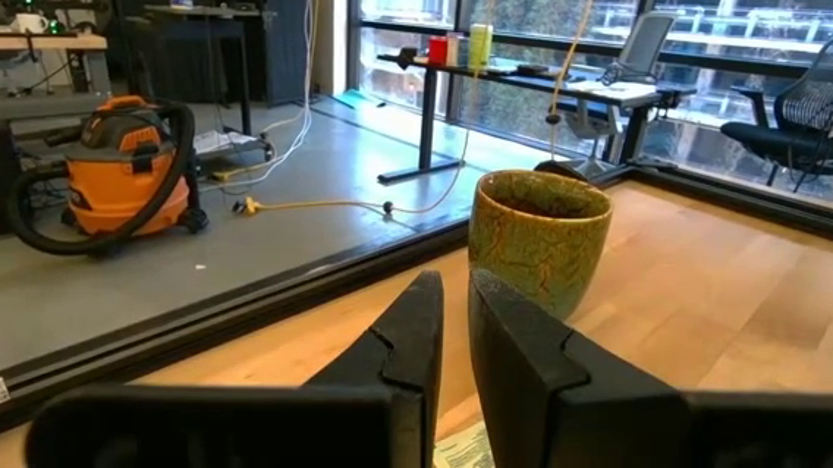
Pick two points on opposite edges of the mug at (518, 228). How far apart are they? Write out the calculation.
Physical size ≈ 9.5 cm
Opposite edges: (473, 210), (598, 260)
Size in the image = √((598 − 473)² + (260 − 210)²) = 135 px
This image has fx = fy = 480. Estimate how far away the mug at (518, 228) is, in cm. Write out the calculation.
Depth = focal length × physical size / size in the image = 480 × 9.5 / 135 = 33.8 cm
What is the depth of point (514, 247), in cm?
33.1
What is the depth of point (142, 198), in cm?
216.9
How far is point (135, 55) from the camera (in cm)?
304.7
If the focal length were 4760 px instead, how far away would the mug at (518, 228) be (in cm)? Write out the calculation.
Depth = focal length × physical size / size in the image = 4760 × 9.5 / 135 = 335.0 cm
